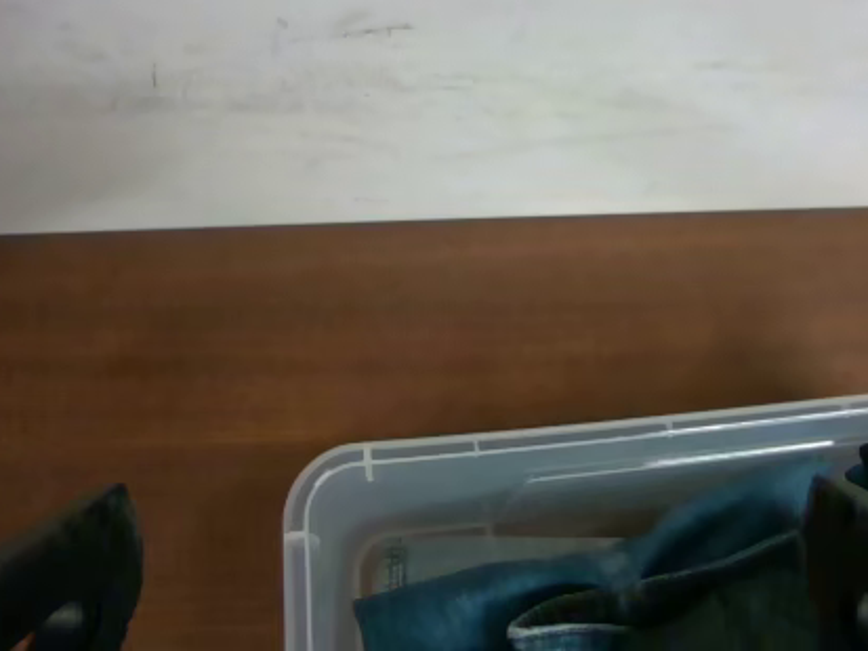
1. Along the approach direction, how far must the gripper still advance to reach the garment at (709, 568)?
About 12.9 cm.
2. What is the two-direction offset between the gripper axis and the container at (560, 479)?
3.9 cm to the right / 14.0 cm down.
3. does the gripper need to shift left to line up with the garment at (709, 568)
No.
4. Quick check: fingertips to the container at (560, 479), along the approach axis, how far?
About 15.9 cm.
